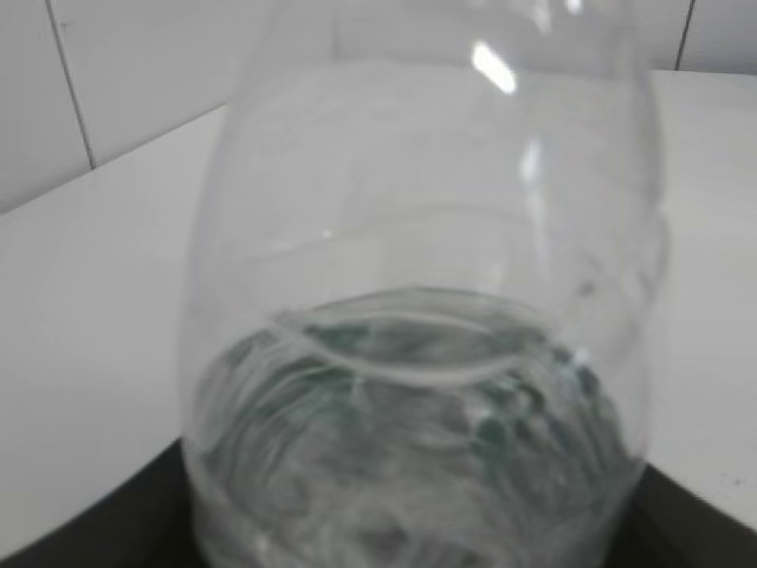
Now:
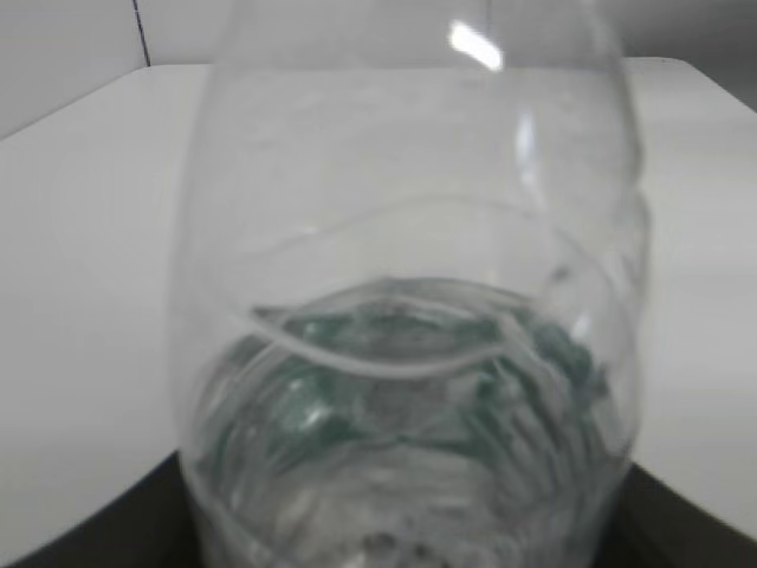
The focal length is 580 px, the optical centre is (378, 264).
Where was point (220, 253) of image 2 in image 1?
[405, 233]
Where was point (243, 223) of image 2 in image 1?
[425, 208]
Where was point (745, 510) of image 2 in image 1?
out of view
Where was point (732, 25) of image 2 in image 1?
out of view
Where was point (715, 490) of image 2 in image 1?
out of view
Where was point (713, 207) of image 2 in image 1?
out of view
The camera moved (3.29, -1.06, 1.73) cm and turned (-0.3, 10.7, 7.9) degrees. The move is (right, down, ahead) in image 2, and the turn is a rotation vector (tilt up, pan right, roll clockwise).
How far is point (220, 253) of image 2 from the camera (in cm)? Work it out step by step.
Match in image 1: (405, 233)
Lens distortion: small
With the camera's turn undone = (405, 233) rotated by (0.3, -10.7, -7.9) degrees = (292, 234)
Parallax in x = 292 - 220 = 72 px
Pixels from centre = 292 - 378 = -86 px
Depth = (focal length * move right - pixels from centre * move ahead) / parallax = (580 * 3.29 - (-86) * 1.73) / 72 = (1908.2 - (-148.78)) / 72 = 2056.98 / 72 = 28.6 cm
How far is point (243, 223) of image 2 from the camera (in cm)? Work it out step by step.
Match in image 1: (425, 208)
Lens distortion: small
With the camera's turn undone = (425, 208) rotated by (0.3, -10.7, -7.9) degrees = (308, 206)
Parallax in x = 308 - 243 = 65 px
Pixels from centre = 308 - 378 = -70 px
Depth = (focal length * move right - pixels from centre * move ahead) / parallax = (580 * 3.29 - (-70) * 1.73) / 65 = (1908.2 - (-121.1)) / 65 = 2029.3 / 65 = 31.2 cm
